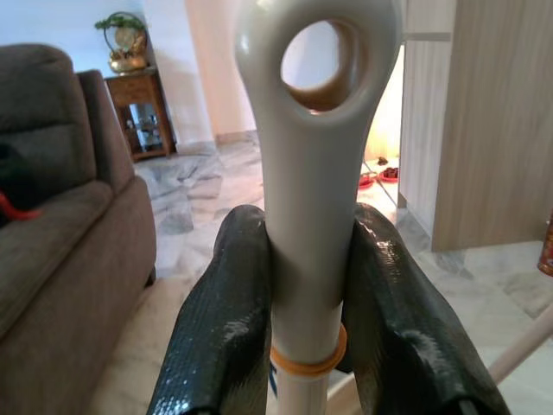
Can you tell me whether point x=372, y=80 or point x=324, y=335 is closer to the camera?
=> Point x=372, y=80.
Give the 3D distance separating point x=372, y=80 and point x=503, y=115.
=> 1325 mm.
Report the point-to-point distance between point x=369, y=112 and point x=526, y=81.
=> 1335 mm.
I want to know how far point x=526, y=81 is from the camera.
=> 1095 mm.
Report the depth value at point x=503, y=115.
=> 1141 mm.
